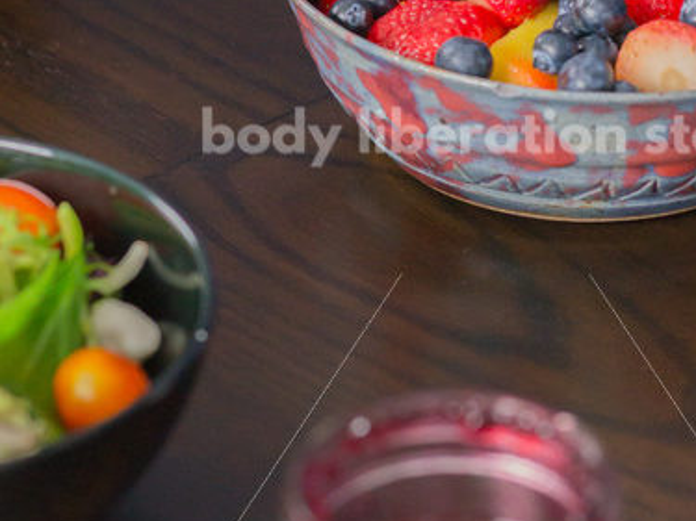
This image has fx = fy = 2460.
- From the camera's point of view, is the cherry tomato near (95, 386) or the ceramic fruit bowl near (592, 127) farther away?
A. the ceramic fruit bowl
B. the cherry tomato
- A. the ceramic fruit bowl
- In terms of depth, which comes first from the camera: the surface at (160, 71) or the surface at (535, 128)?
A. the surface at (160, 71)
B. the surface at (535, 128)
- B. the surface at (535, 128)
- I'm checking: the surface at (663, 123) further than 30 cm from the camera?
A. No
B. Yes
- B. Yes
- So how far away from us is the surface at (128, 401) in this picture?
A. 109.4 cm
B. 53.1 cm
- B. 53.1 cm
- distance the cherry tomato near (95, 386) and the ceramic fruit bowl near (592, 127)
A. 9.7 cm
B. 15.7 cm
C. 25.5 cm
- B. 15.7 cm
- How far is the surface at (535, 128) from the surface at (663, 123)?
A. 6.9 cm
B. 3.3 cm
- B. 3.3 cm
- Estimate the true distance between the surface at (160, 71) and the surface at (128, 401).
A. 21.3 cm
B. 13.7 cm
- A. 21.3 cm
